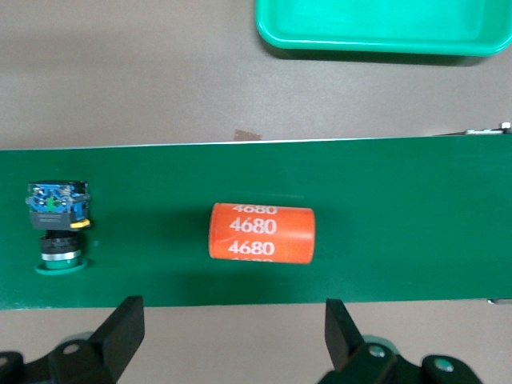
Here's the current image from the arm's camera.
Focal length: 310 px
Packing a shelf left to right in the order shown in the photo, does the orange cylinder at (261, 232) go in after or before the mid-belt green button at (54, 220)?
After
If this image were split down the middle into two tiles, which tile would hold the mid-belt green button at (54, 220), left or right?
Left
